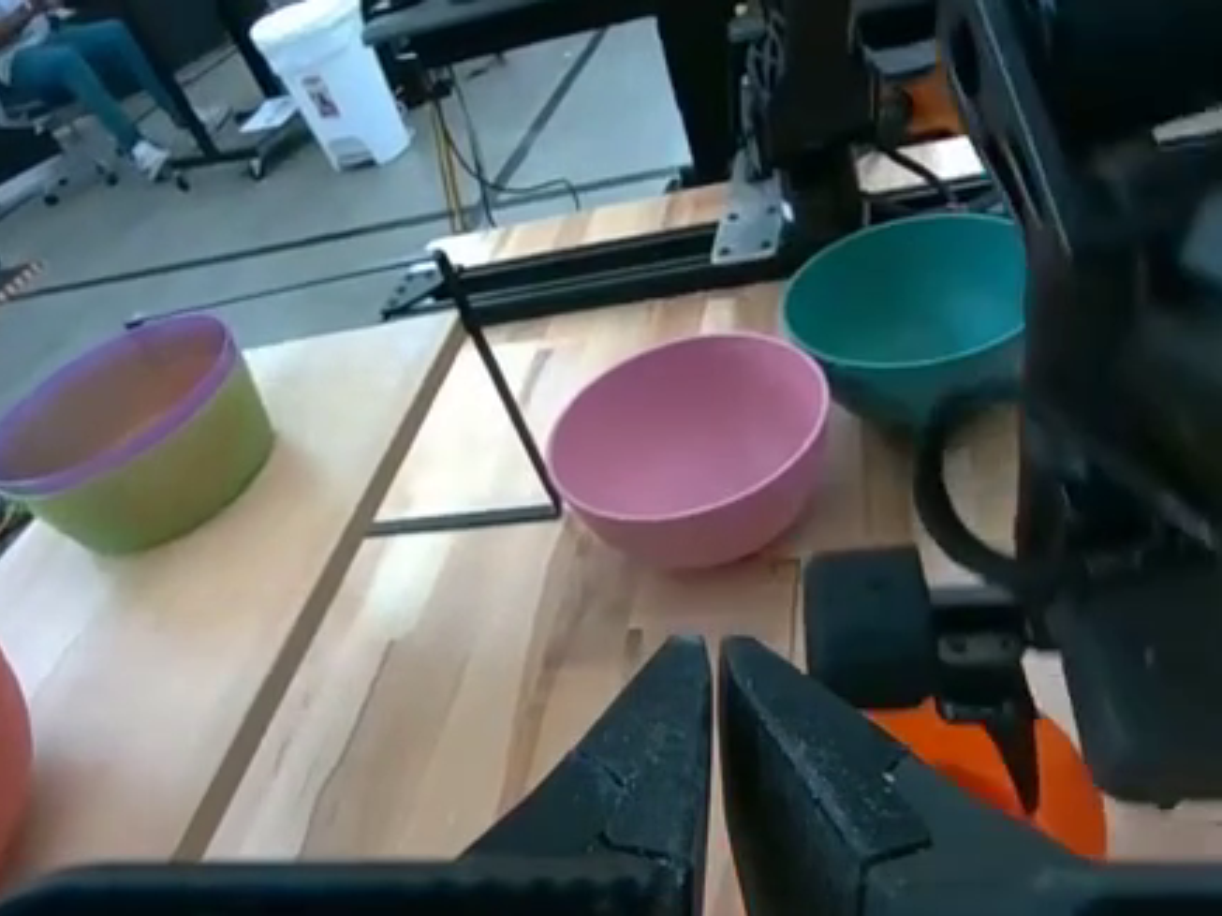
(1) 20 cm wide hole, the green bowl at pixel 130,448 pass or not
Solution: Yes.
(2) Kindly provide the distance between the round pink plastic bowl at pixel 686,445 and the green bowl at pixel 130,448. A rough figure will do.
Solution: About 29 cm.
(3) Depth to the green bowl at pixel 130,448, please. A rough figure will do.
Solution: About 36 cm.
